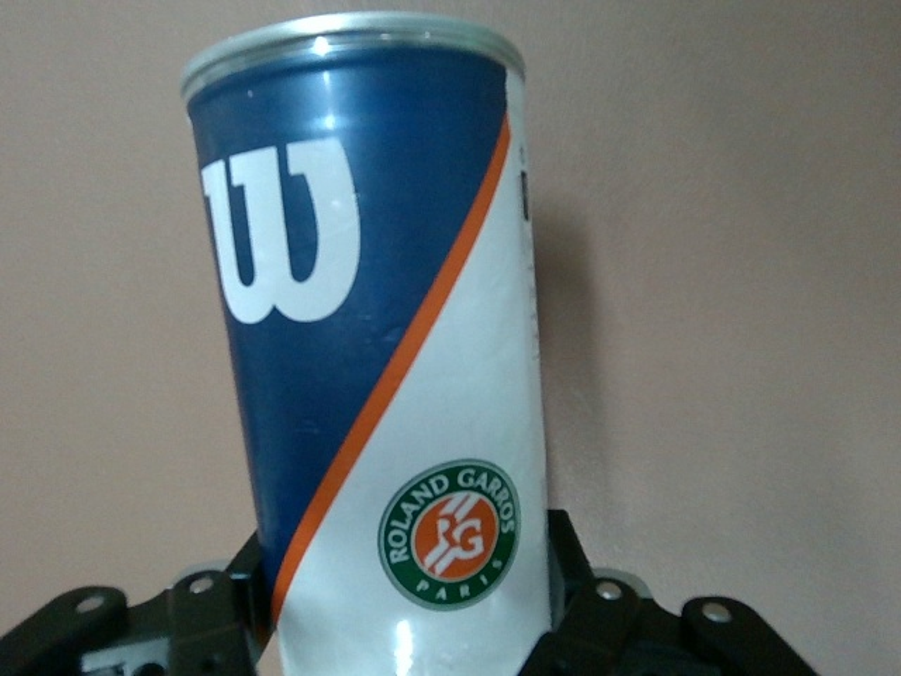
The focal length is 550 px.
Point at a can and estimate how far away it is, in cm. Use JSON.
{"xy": [361, 137], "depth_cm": 9.2}
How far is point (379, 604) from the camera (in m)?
0.11
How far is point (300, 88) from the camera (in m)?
0.09
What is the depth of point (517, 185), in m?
0.11
